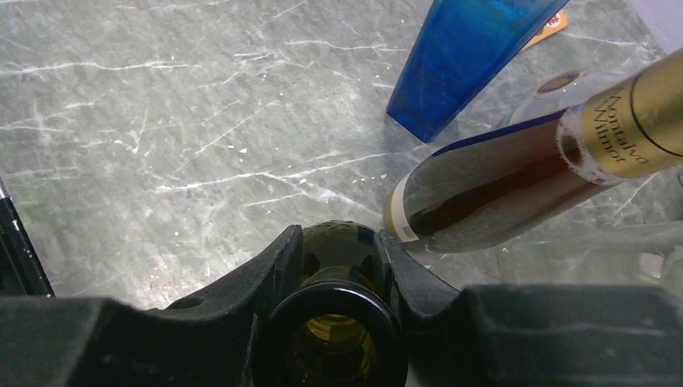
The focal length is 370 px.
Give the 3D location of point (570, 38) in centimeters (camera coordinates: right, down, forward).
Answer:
(27.0, -18.3, 41.9)

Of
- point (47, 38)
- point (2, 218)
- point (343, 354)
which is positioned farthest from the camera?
point (47, 38)

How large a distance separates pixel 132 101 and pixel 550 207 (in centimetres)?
38.8

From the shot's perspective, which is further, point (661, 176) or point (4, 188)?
point (661, 176)

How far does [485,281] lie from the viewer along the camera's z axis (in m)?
0.37

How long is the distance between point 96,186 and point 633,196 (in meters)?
0.56

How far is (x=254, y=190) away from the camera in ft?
1.21

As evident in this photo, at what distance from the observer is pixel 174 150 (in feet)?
1.22

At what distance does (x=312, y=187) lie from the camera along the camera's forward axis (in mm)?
373

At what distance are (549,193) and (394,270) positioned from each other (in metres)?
0.09

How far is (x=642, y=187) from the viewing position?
393 mm

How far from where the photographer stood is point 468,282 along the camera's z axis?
1.197 feet

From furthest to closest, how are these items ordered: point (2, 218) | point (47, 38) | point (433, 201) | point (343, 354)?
point (47, 38) > point (2, 218) > point (433, 201) > point (343, 354)

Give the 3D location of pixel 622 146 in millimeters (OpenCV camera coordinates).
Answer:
(82, -14, 104)

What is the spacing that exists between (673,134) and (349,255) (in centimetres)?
10.7

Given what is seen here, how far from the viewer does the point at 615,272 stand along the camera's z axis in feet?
1.23

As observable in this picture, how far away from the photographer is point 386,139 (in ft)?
1.27

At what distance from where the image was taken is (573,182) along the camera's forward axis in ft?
0.42

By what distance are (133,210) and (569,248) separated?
1.453 feet

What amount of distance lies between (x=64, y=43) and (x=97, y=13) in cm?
4.7

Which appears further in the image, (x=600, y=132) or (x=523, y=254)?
(x=523, y=254)

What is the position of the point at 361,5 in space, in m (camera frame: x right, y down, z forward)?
(0.023, -0.211, 0.410)

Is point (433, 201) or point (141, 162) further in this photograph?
point (141, 162)
